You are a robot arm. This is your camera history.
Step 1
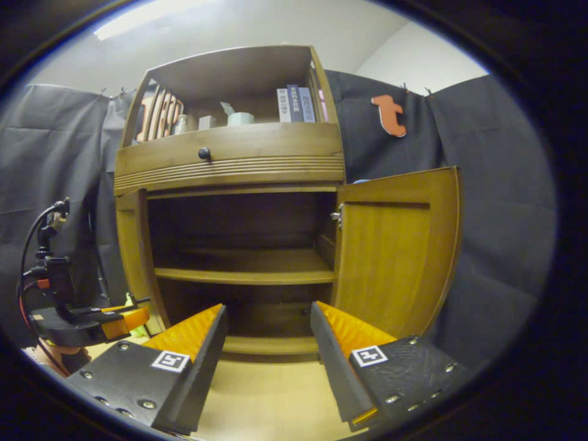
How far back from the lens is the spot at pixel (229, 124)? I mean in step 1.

around 45.9 centimetres

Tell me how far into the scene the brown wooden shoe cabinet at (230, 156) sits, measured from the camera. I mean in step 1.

around 32.5 centimetres

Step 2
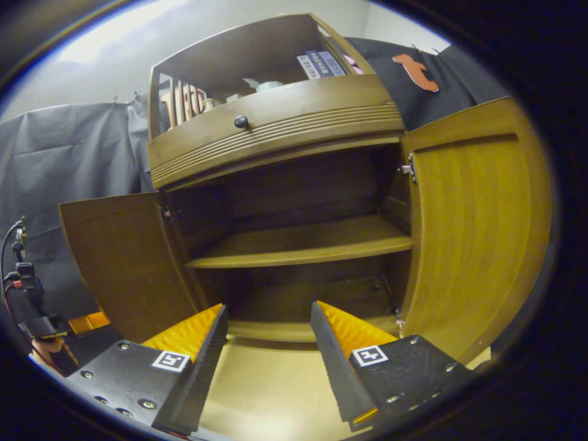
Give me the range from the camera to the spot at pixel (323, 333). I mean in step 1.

around 10.7 centimetres

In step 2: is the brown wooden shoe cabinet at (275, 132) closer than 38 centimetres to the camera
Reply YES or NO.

YES

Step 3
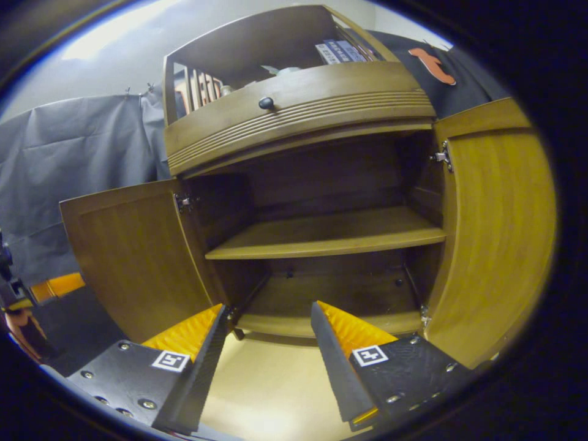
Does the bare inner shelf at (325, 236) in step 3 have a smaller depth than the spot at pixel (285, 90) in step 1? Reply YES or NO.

YES

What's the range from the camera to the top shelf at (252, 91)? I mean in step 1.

around 64.8 centimetres

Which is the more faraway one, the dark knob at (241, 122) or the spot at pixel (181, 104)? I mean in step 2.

the spot at pixel (181, 104)

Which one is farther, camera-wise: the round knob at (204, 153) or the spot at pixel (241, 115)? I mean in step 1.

the spot at pixel (241, 115)

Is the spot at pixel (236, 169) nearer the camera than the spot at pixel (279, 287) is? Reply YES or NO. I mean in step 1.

YES

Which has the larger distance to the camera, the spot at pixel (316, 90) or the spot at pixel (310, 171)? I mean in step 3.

the spot at pixel (310, 171)

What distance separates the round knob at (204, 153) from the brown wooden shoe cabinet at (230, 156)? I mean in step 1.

around 4.7 centimetres

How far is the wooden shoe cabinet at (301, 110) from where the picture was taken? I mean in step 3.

around 25.1 centimetres

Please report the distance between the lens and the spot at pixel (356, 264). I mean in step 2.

around 64.5 centimetres

